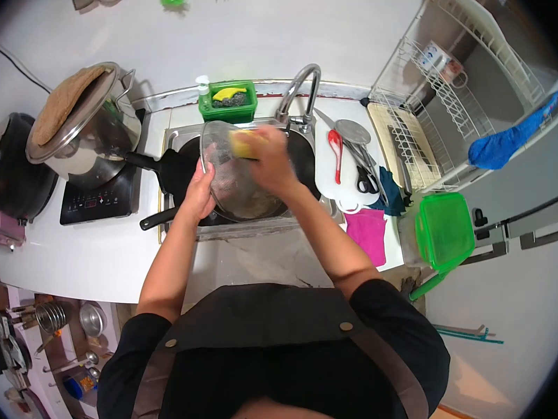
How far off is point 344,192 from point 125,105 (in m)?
0.596

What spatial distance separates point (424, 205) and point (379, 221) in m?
0.146

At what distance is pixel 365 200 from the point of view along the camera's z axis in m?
0.546

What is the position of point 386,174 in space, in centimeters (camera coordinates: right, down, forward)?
(32.0, -10.2, 57.3)

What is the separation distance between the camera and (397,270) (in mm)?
1398

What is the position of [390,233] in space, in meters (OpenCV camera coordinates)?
(0.313, 0.065, 0.539)

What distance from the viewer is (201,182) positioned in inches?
15.31

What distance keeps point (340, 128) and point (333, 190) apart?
18.9 centimetres

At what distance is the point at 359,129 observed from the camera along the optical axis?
23.51 inches

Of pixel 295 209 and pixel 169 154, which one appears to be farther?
pixel 169 154

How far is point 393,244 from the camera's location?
1.748 ft

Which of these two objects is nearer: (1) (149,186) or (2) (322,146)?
(1) (149,186)

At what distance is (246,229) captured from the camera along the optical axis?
19.63 inches

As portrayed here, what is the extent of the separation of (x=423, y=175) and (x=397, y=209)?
5.91 inches

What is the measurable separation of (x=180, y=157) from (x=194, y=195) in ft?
0.748

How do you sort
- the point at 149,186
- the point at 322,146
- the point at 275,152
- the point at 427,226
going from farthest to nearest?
the point at 322,146
the point at 149,186
the point at 427,226
the point at 275,152

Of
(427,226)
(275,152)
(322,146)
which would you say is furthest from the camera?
(322,146)

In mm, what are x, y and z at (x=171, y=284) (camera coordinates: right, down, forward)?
(-187, 132, 322)

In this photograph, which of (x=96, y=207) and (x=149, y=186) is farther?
(x=149, y=186)

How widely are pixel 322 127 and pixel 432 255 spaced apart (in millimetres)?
468

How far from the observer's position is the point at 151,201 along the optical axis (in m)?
0.484

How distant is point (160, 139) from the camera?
1.774 ft

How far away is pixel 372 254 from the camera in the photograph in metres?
0.507
